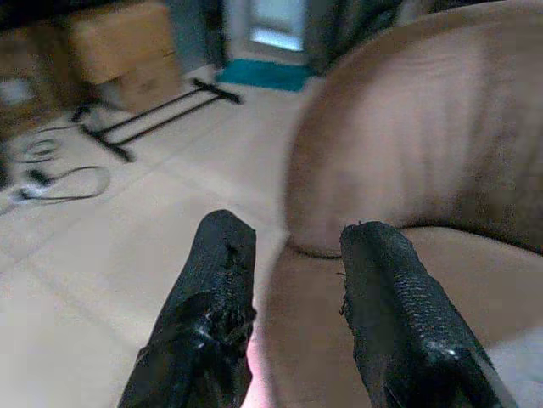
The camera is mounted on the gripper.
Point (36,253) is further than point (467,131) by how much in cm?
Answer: Around 45.5 centimetres
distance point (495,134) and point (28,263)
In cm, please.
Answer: Around 118.8 centimetres
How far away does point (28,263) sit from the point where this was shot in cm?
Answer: Around 98.4 centimetres
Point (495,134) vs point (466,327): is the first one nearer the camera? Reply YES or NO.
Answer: NO
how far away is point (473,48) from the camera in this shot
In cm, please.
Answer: Around 52.9 centimetres
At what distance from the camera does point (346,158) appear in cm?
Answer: Around 48.1 centimetres
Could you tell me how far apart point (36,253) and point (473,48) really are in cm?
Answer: Around 118.8 centimetres
